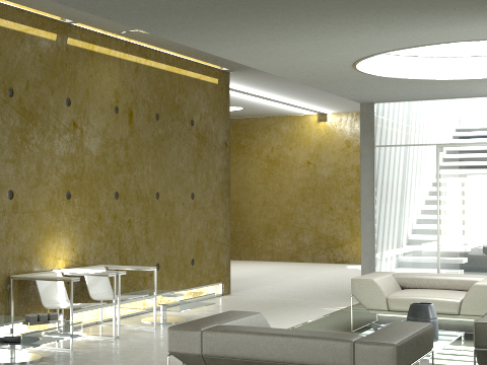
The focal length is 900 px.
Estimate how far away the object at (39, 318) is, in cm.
799.5
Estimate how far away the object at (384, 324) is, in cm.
789.3
